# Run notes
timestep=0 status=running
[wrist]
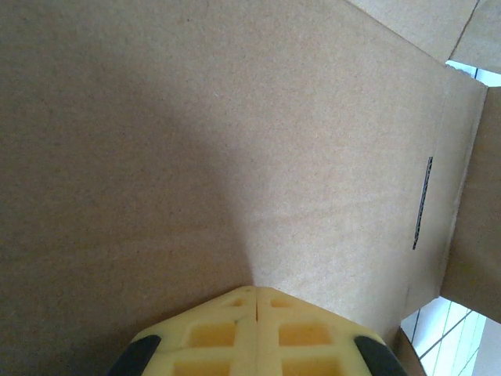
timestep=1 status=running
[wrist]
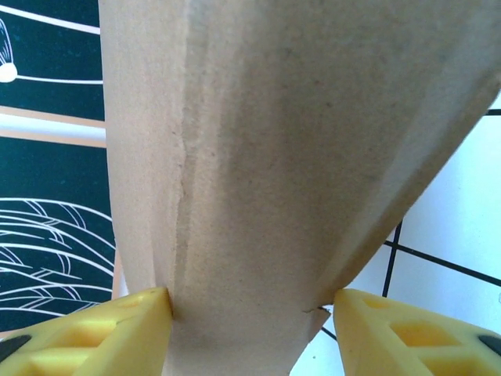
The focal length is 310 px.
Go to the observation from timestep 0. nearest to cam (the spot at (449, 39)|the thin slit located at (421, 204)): The spot at (449, 39).
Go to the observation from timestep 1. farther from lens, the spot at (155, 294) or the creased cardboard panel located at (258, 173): The spot at (155, 294).
